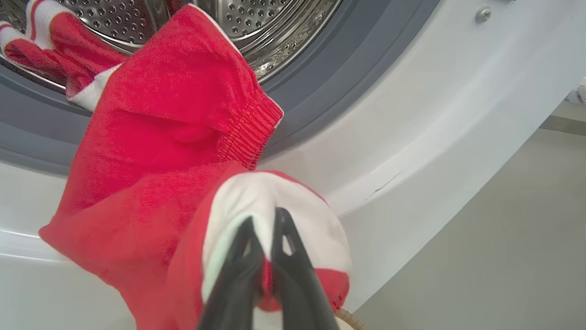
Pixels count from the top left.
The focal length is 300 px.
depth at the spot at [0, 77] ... 18 centimetres
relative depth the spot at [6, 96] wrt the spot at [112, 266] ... 5 centimetres
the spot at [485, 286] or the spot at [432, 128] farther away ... the spot at [485, 286]
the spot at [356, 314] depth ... 50 centimetres
